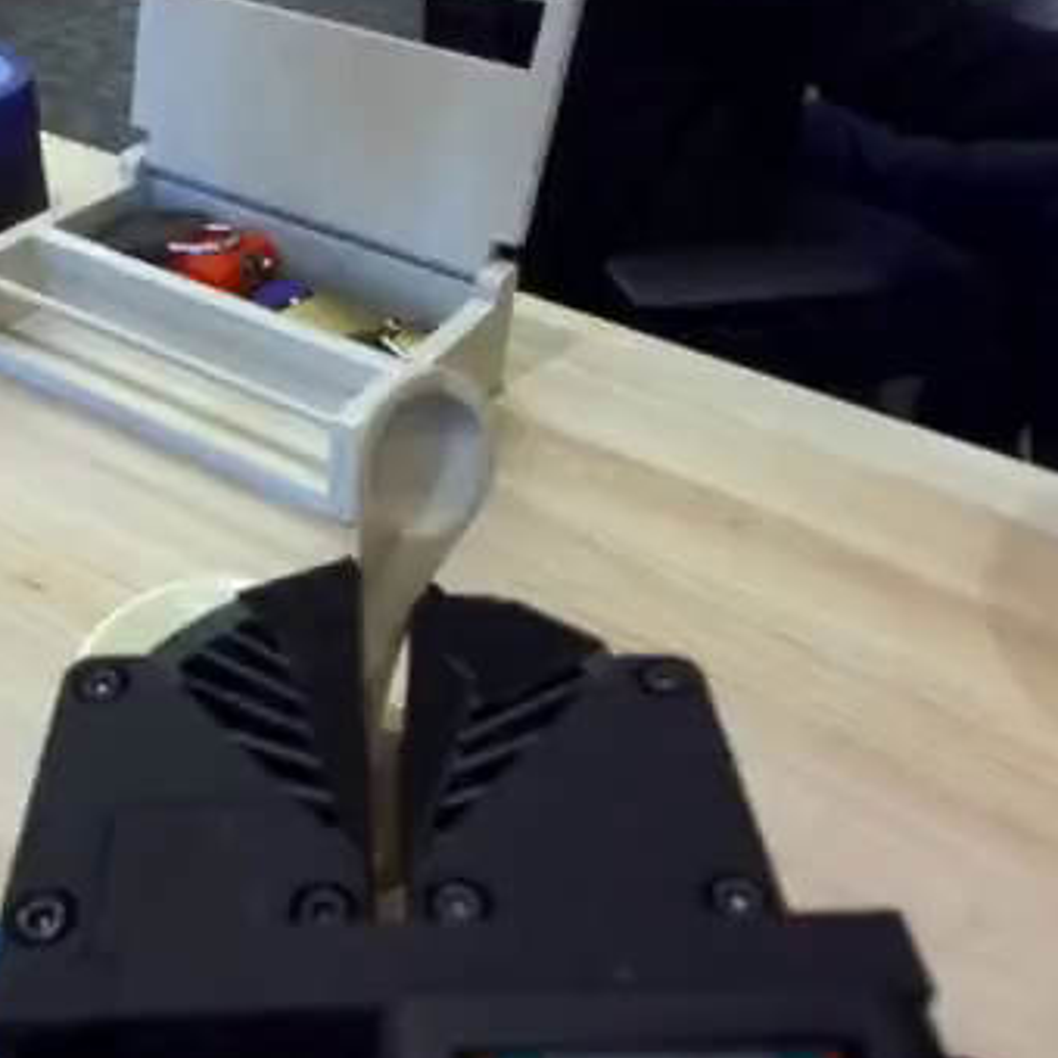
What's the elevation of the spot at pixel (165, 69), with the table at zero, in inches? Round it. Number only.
3
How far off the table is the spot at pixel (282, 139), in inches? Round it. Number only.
3
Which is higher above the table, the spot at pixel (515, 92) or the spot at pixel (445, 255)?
spot at pixel (515, 92)
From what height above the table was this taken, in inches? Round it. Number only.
10
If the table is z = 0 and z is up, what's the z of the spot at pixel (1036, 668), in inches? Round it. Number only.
0
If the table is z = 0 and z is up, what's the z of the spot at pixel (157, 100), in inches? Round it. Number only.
3
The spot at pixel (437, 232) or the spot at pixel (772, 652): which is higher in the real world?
spot at pixel (437, 232)
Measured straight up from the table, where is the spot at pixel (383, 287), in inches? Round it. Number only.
1
